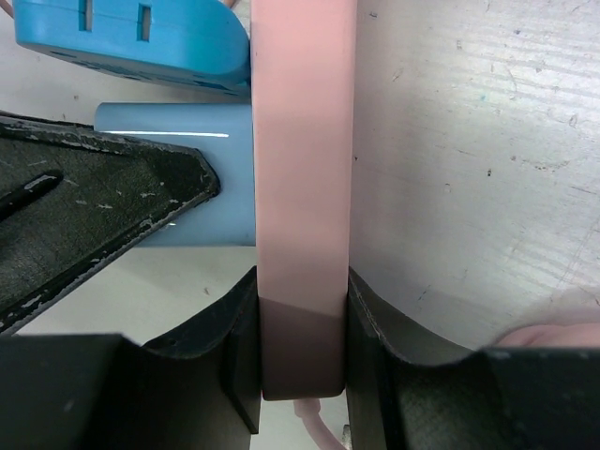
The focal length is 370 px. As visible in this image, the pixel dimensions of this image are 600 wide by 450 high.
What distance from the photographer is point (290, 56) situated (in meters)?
0.093

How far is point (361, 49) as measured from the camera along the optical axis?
12.8 cm

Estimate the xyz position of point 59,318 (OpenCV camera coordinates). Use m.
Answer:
(-0.169, 0.059, 0.248)

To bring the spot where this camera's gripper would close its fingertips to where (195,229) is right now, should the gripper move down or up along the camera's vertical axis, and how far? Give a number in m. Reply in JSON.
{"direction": "up", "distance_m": 0.018}

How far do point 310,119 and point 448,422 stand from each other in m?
0.076

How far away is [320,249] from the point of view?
0.347 ft

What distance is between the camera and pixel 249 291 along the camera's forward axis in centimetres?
11.2

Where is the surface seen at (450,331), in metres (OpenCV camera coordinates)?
(0.054, 0.038, 0.138)

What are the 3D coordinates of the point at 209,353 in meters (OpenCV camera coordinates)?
(-0.017, 0.021, 0.062)

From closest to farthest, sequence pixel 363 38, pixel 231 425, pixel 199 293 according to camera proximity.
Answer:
pixel 231 425
pixel 363 38
pixel 199 293

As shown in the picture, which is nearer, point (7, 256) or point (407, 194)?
point (7, 256)

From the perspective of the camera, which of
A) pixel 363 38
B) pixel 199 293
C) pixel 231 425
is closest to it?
pixel 231 425

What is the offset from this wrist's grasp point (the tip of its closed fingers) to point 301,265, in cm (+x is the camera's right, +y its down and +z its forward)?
(0.0, -0.8, -4.2)

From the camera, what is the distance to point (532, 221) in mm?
119

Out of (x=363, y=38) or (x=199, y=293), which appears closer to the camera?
(x=363, y=38)

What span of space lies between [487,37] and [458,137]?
0.100ft

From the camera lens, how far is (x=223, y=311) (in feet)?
0.314

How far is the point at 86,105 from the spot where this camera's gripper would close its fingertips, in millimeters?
147

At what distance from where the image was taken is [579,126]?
0.354 feet

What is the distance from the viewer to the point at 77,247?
89 mm

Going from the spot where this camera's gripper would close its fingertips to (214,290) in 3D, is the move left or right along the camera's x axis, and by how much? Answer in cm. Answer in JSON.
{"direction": "left", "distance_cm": 4.5}

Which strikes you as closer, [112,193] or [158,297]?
[112,193]

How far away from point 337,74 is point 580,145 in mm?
77

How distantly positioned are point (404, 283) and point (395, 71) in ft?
0.252

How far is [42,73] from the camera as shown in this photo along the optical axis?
7.83 inches

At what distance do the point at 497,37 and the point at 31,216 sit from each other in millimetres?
137

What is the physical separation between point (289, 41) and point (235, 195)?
0.043 metres
